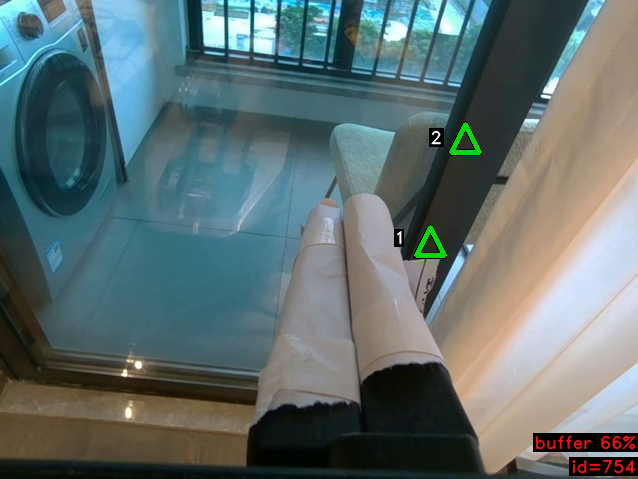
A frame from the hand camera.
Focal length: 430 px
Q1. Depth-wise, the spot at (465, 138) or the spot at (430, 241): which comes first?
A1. the spot at (465, 138)

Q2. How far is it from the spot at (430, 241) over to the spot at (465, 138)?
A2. ~277 millimetres

